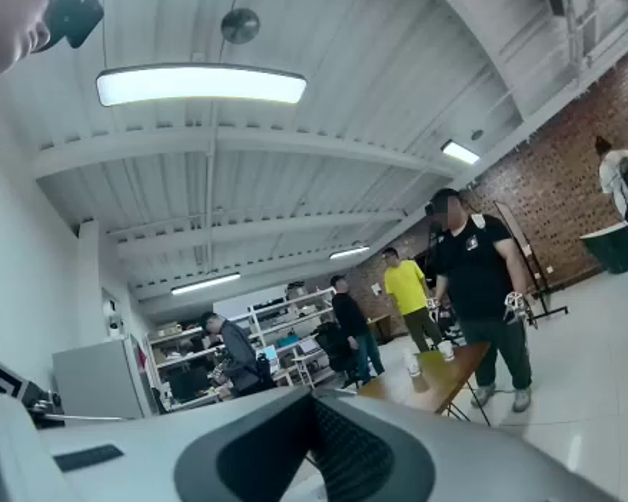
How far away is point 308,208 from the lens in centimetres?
345.3

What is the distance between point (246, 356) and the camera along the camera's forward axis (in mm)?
1644

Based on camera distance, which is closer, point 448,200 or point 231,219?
point 448,200

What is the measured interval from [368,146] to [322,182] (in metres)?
0.782

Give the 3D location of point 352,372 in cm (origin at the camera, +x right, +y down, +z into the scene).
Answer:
(64.1, 197.0, 315.6)

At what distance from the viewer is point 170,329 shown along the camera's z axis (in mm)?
3204

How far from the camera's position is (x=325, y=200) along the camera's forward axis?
3470 millimetres

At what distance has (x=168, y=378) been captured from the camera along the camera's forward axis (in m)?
2.780

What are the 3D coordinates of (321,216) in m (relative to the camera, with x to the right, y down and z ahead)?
(0.125, -0.603, 3.799)

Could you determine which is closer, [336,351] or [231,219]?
[231,219]

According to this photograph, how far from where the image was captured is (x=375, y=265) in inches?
223.71

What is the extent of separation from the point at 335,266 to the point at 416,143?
139.82 inches

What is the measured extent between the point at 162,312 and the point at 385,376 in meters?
4.676

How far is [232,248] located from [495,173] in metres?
4.867

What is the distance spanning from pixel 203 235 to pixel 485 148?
507.9cm

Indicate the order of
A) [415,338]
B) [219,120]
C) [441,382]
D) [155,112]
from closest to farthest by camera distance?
[441,382]
[155,112]
[219,120]
[415,338]

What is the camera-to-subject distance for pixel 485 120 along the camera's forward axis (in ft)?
8.819

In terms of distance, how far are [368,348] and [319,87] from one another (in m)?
3.184

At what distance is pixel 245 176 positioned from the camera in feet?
7.779

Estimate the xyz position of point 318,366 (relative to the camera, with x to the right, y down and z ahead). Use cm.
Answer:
(10.3, 265.3, 452.3)

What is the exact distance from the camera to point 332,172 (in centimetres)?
288.3

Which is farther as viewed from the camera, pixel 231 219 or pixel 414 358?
pixel 231 219

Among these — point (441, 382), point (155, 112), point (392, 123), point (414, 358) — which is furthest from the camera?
point (392, 123)
